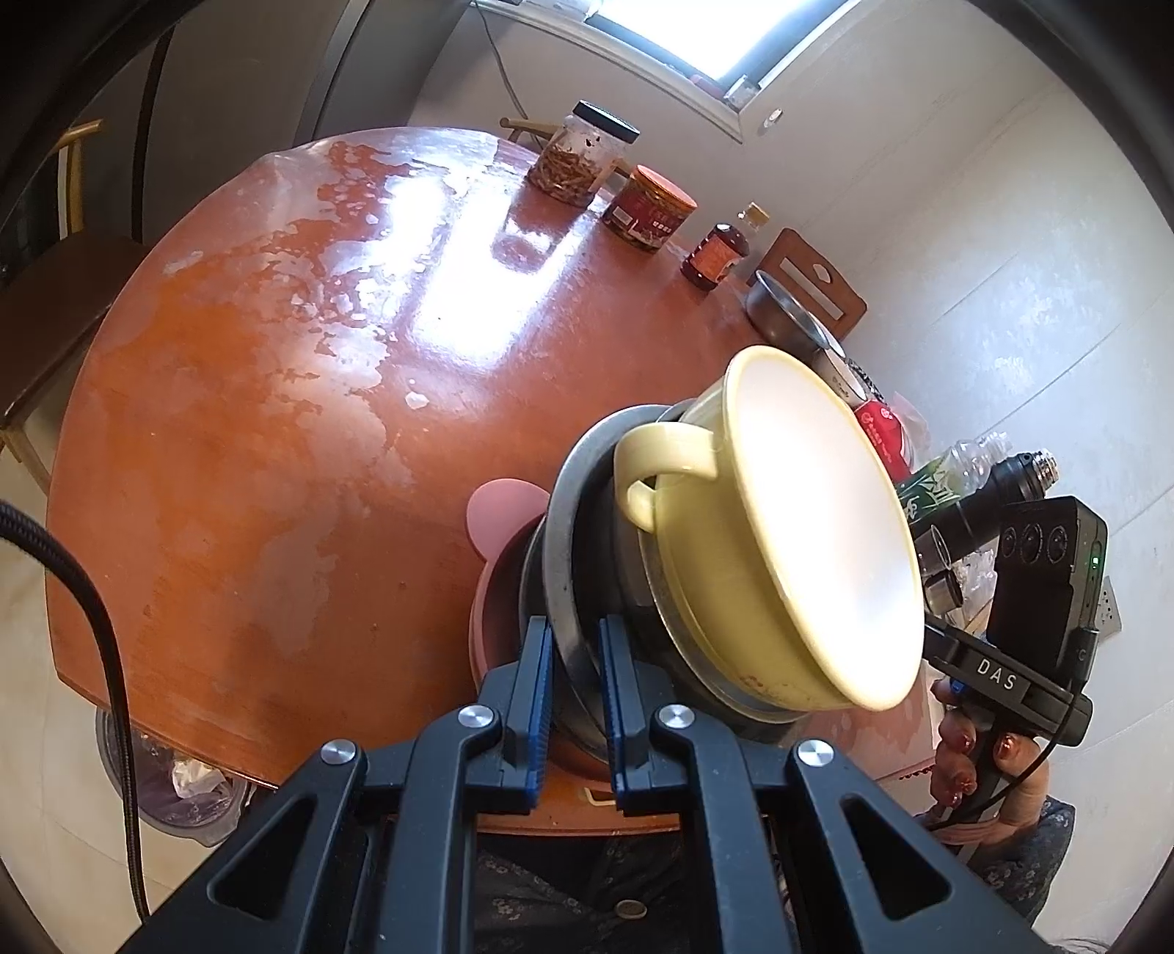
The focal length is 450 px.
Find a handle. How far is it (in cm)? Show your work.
Location: (658, 448)
Edge pixels: (617, 502), (703, 428)
Span in the image = √((703 − 617)² + (502 − 428)²) = 113 px
Actual span ≈ 2.6 cm
Depth = focal length × actual span ÷ span in the image = 450 × 2.6 ÷ 113 = 10.4 cm
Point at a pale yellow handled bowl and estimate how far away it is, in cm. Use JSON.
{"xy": [772, 511], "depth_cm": 8.8}
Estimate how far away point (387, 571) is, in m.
0.179
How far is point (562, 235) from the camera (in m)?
0.430
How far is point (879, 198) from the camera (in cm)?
99.2
